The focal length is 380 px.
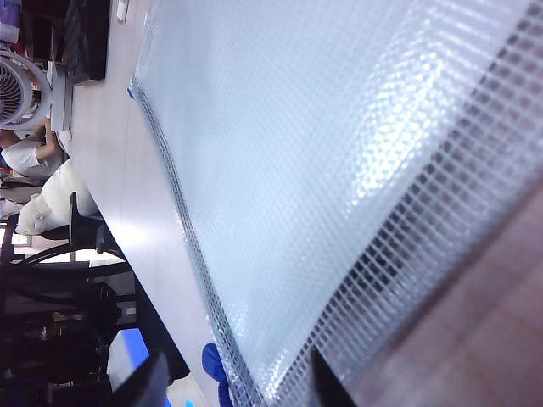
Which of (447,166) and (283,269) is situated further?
(283,269)

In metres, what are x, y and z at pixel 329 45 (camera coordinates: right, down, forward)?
(0.017, -0.051, 0.125)

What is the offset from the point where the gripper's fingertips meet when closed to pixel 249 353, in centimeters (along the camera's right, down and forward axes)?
(-0.2, 2.4, 6.2)

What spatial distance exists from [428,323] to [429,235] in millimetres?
22

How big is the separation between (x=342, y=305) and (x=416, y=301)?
0.082ft

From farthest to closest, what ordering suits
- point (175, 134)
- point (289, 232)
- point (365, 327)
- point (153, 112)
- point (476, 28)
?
point (153, 112)
point (175, 134)
point (289, 232)
point (365, 327)
point (476, 28)

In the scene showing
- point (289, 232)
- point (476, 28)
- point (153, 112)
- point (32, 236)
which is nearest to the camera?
point (476, 28)

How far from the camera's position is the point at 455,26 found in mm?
88

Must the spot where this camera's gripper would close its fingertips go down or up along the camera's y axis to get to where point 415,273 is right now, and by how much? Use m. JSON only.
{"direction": "up", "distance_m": 0.020}

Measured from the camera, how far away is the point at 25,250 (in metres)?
2.133

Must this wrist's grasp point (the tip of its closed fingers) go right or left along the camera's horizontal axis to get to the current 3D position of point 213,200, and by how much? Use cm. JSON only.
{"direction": "left", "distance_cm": 2.4}

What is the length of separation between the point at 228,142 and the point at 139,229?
0.214m

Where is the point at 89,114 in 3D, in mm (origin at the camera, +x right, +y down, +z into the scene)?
(-370, -173, 769)

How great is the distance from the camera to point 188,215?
0.750ft

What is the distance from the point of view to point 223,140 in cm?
19.3

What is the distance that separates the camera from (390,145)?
10.2 centimetres

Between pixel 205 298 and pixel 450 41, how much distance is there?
6.16 inches

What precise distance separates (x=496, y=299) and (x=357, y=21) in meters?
0.084

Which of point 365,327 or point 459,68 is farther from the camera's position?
point 365,327

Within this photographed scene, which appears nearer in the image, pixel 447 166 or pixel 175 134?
pixel 447 166

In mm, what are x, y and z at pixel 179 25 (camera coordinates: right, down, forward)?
(-67, -122, 267)

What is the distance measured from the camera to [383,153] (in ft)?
0.342

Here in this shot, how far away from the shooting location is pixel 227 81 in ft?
0.631

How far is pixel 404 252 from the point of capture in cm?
9.8

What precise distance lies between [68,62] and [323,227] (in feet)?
2.877

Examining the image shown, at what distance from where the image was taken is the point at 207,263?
202mm

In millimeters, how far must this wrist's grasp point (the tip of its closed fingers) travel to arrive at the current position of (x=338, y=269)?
39
